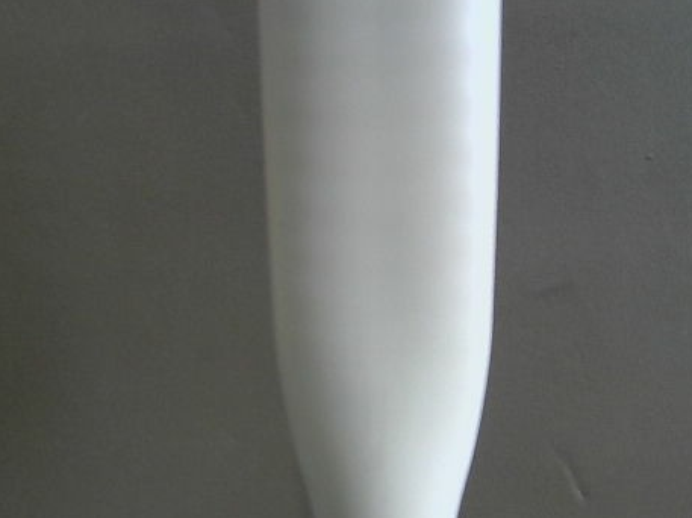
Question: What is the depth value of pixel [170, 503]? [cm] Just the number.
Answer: 26.4

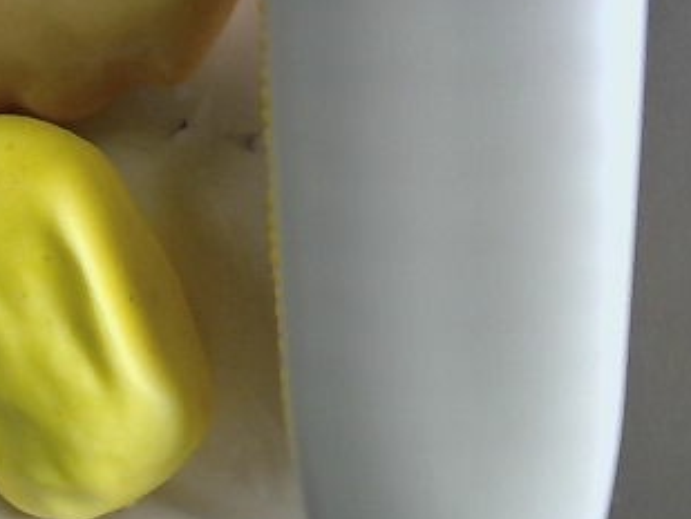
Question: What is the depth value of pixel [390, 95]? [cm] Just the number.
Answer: 12.2

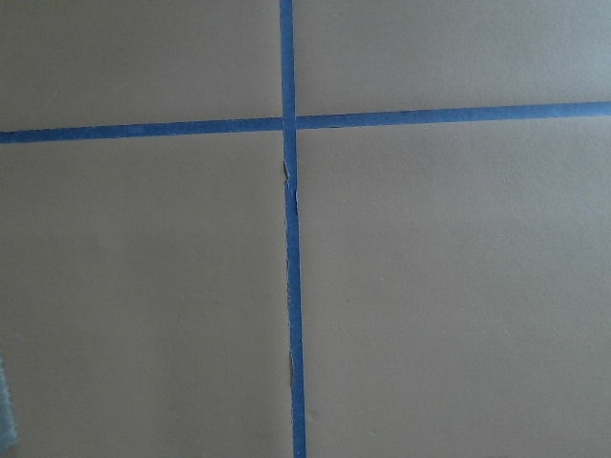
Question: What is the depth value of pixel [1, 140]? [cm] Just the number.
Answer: 35.2

